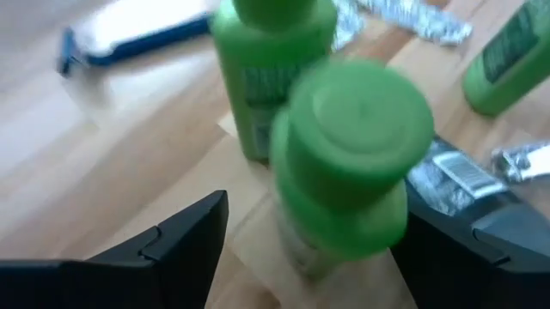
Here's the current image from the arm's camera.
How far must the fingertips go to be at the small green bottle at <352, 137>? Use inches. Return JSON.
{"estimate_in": 2.7}

